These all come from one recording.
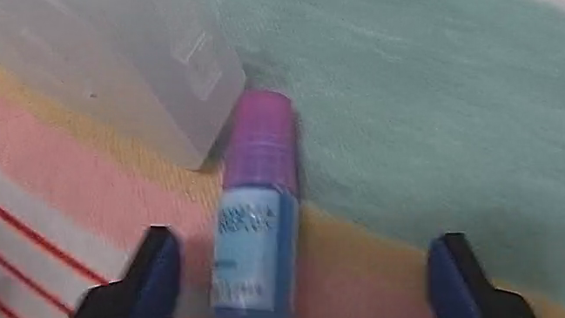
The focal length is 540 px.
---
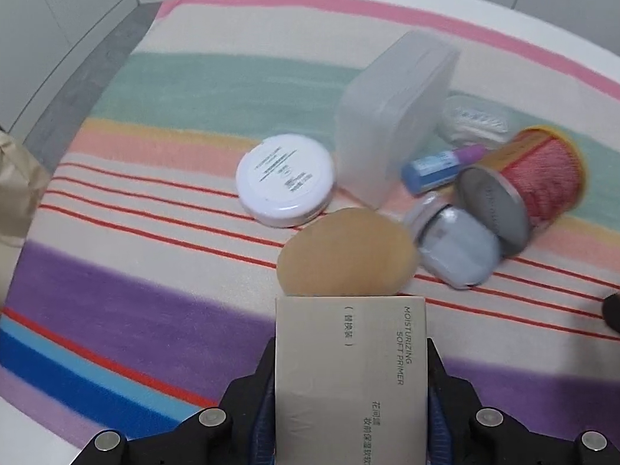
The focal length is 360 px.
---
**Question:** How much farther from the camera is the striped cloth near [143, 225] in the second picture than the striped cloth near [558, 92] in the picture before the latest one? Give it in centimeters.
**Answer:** 5.8

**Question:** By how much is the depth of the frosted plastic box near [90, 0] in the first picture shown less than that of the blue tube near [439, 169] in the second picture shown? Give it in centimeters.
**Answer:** 12.3

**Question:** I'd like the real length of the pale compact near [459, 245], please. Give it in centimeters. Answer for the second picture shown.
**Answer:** 5.7

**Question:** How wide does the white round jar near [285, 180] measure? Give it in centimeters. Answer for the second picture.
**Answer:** 5.6

